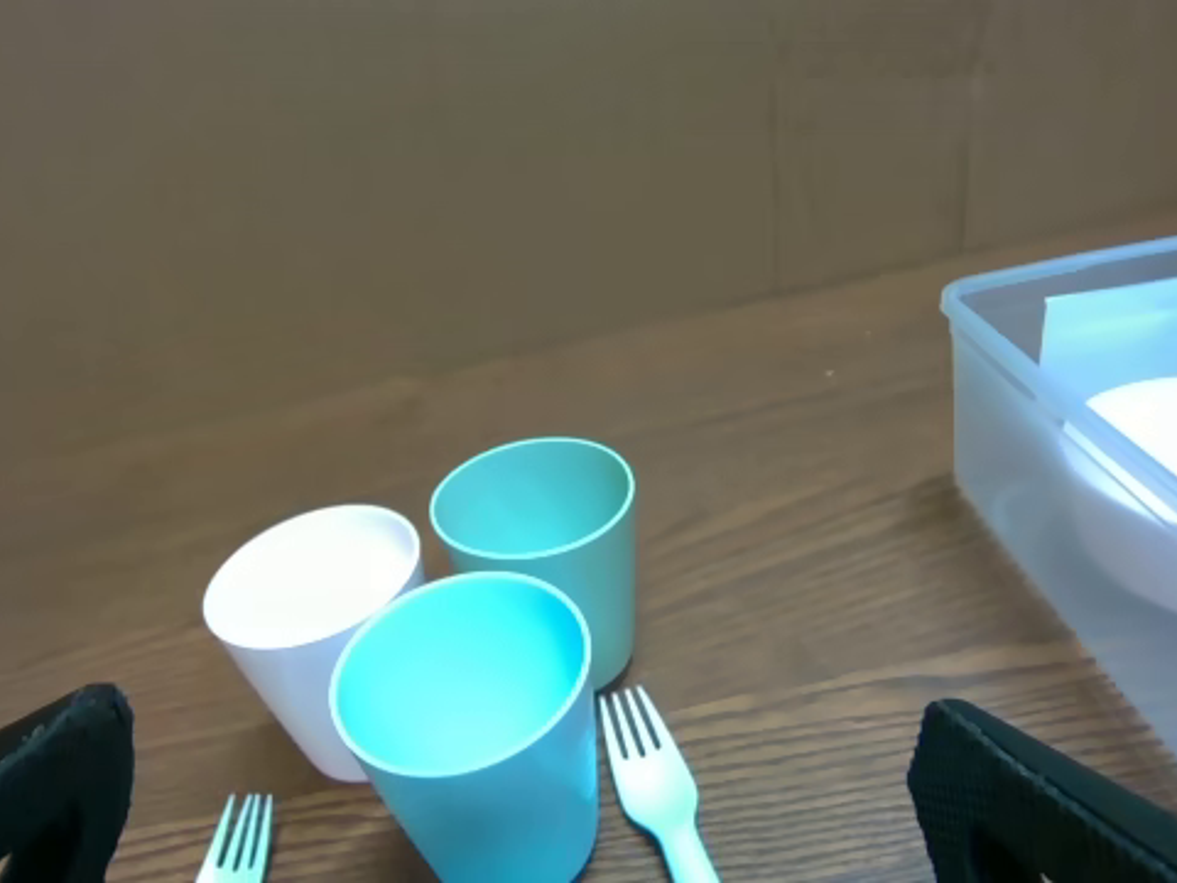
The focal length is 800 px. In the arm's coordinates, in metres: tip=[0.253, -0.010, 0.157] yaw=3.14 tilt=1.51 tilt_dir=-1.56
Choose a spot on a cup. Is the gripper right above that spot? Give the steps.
Cup: pixel (307, 580)
Going straight down, the gripper lands: below the image
Error right in the image: about -0.104 m
Error up in the image: about 0.170 m
Image right, in the arm's axes = (cos(yaw), sin(yaw)) = (cos(3.14), sin(3.14)) = (-1.000, 0.002)
Image up, in the arm's axes = (-sin(yaw), cos(yaw)) = (-0.002, -1.000)
Move = error right * image right + error up * image up = -0.104 * (-1.000, 0.002) + 0.170 * (-0.002, -1.000) = (0.104, -0.170) m
New position = tip + move = (0.253, -0.010) + (0.104, -0.170) = (0.357, -0.180) m
Length of the move = sqrt(0.104^2 + (-0.170)^2) = 0.199 m
Lined up (within 0.02 m)? 0.199 >= 0.02, so no
